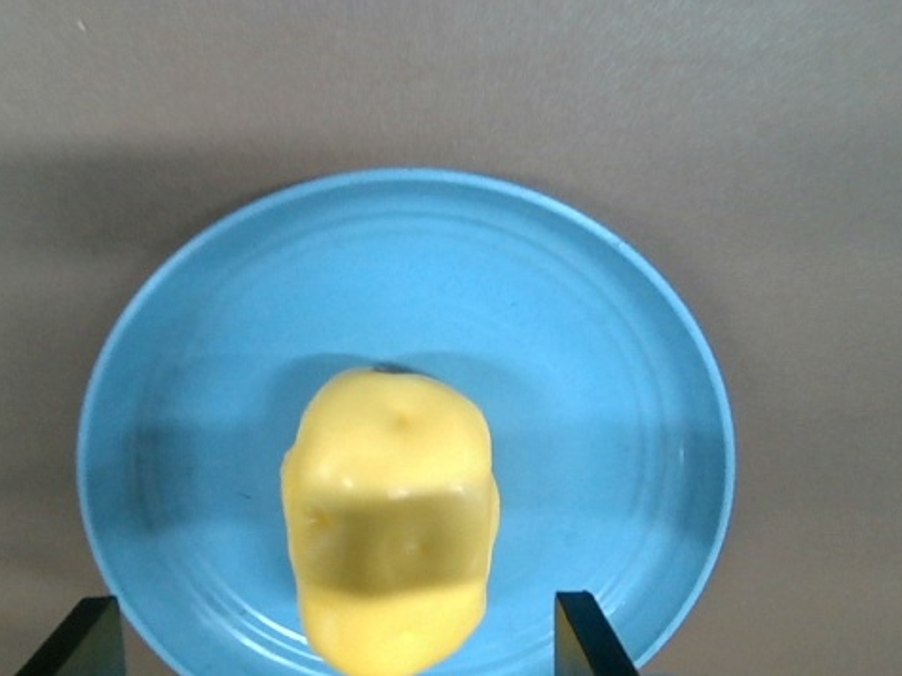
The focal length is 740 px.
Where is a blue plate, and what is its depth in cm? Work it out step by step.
Position in the image: (466, 280)
Edges: (78, 461), (733, 461)
Size in pixels = 733 − 78 = 655 px
Physical size ≈ 20.0 cm
Depth = focal length × physical size ÷ size in pixels = 740 × 20.0 ÷ 655 = 22.6 cm
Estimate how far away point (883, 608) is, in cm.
26.1
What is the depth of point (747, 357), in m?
0.233
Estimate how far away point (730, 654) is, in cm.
26.9
